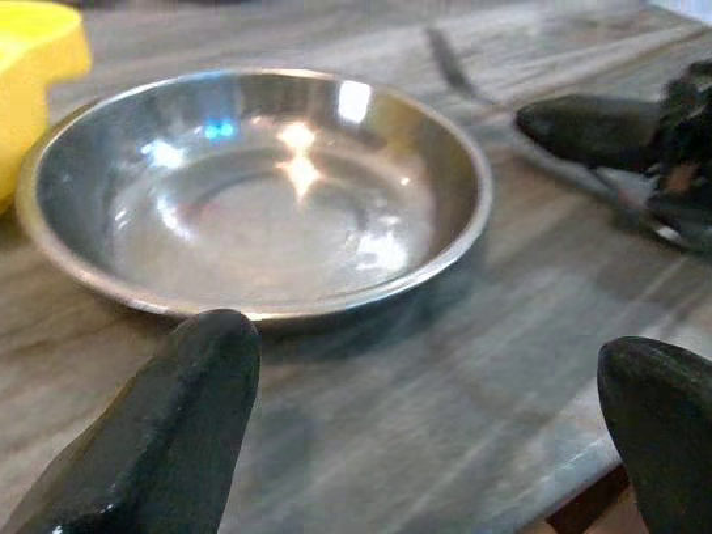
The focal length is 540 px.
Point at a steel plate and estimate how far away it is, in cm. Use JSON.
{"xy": [257, 195], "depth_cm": 21.1}
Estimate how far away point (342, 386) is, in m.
0.155
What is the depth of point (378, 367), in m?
0.162
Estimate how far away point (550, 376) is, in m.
0.167
